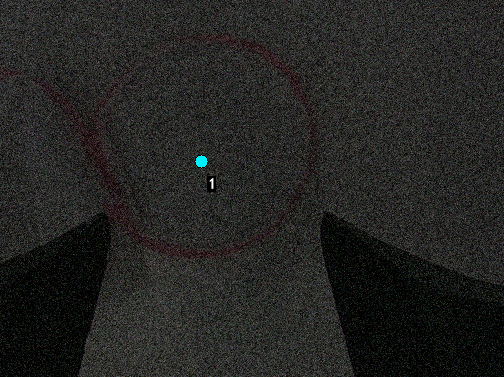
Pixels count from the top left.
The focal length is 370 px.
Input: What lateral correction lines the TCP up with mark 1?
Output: Left: 9mm
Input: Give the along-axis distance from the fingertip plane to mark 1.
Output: 99mm
